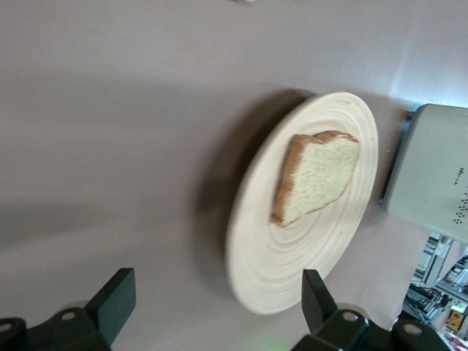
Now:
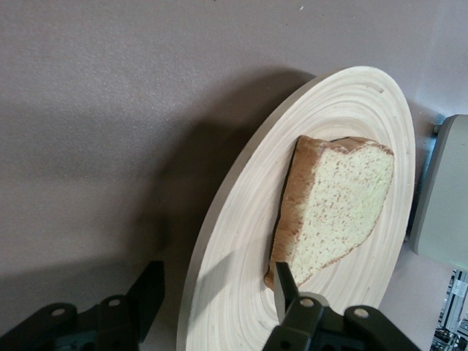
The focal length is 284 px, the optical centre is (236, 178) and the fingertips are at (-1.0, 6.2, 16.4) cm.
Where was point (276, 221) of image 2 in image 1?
[278, 183]
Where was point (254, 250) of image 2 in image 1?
[265, 199]
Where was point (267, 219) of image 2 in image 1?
[273, 181]
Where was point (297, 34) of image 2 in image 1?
[297, 67]
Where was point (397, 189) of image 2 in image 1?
[365, 163]
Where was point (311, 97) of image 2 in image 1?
[301, 113]
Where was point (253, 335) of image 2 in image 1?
[263, 250]
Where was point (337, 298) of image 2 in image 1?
[318, 237]
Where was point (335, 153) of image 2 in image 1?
[314, 144]
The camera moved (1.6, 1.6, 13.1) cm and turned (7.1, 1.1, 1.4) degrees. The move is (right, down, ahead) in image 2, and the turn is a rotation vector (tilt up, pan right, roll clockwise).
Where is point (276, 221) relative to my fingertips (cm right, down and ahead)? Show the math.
Match in image 1: (278, 183)
Lens distortion: small
Without the rotation = (278, 183) rotated by (-7.1, -1.1, -1.4) degrees = (273, 217)
Shift in y = 217 - 221 = -4 px, too small to triangulate
Depth: about 19.3 cm
Right of the camera = (x - centre x) * depth / focal length = (276 - 236) * 19.3 / 284 = 2.7 cm
Down from the camera = (y - centre y) * depth / focal length = (221 - 178) * 19.3 / 284 = 2.9 cm
From the fingertips = (right, down, depth) - fingertips = (2.7, 2.9, 19.3) - (-1.0, 6.2, 16.4) = (3.7, -3.3, 2.9) cm
Between the fingers? no
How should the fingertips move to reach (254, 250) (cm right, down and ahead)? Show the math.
Match in image 1: (265, 199)
Lens distortion: small
Without the rotation = (265, 199) rotated by (-7.1, -1.1, -1.4) degrees = (261, 234)
Shift in y = 234 - 250 = -16 px
Pixels from centre = 234 - 178 = 56 px
Depth = (focal length * move down - pixels from centre * move ahead) / shift = (284 * 1.6 - 56 * 13.1) / (-16) = (454.4 - 733.6) / (-16) = -279.2 / (-16) = 17.4 cm
Right of the camera = (x - centre x) * depth / focal length = (254 - 236) * 17.4 / 284 = 1.1 cm
Down from the camera = (y - centre y) * depth / focal length = (250 - 178) * 17.4 / 284 = 4.4 cm
From the fingertips = (right, down, depth) - fingertips = (1.1, 4.4, 17.4) - (-1.0, 6.2, 16.4) = (2.1, -1.8, 1.0) cm
Between the fingers? maybe
